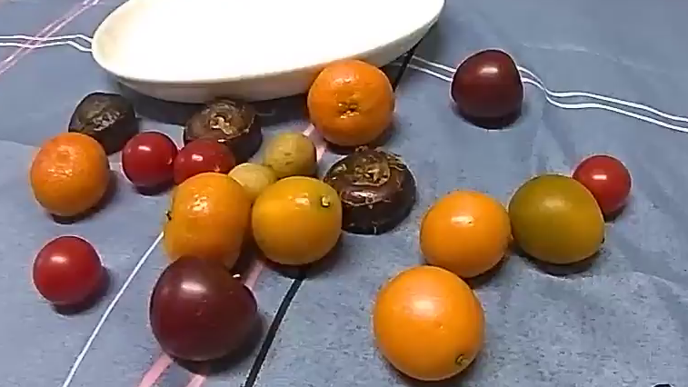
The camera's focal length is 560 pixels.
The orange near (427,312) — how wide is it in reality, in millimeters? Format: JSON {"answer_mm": 37}
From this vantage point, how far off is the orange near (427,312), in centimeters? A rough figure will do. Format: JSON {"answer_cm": 18}
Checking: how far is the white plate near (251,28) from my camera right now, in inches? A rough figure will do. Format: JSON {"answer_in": 16}
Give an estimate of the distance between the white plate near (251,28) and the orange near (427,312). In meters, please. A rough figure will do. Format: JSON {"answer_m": 0.32}
